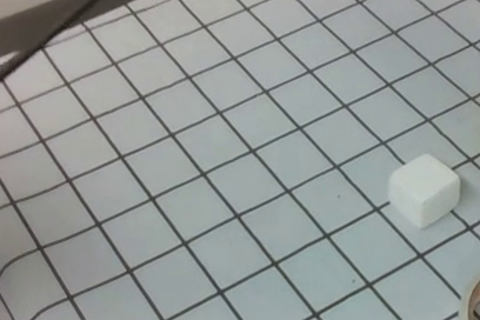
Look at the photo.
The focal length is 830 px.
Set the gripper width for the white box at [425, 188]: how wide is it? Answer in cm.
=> 4.1 cm
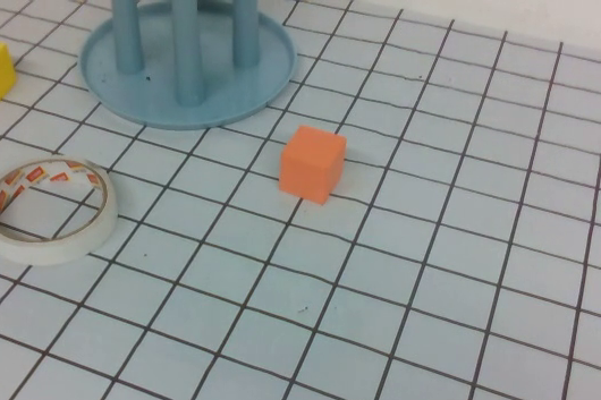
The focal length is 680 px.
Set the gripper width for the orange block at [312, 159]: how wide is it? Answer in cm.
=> 4.5 cm
